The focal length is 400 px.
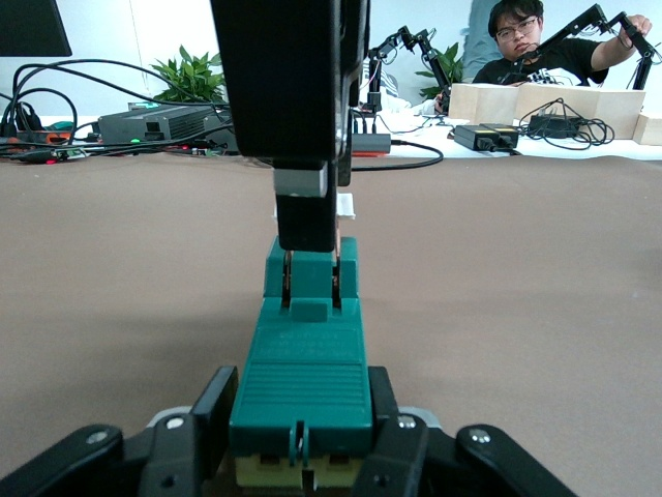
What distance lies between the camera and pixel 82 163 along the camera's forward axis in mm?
575

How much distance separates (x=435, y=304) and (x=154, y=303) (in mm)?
163

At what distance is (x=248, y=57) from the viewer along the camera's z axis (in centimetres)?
10.6

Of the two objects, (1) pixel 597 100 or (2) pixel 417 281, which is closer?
(2) pixel 417 281

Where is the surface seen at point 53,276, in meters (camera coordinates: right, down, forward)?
(-0.186, 0.016, 0.263)

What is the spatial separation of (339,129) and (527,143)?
0.75 m

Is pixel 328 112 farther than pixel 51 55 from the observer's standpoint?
No

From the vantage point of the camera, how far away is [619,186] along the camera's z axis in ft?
1.50

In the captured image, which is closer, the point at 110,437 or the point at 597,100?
the point at 110,437

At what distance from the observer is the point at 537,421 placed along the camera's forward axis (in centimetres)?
15.4

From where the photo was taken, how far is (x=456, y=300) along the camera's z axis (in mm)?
235

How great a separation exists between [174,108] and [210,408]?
2.453 ft

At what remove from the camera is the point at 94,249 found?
0.30 metres

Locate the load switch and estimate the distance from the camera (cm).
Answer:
[299, 374], 13.5 cm

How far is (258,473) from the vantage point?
0.407 feet

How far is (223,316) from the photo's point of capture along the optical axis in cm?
22.2

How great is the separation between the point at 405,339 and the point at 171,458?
0.13 m

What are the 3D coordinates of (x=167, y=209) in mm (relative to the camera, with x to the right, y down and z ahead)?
(-162, -42, 388)
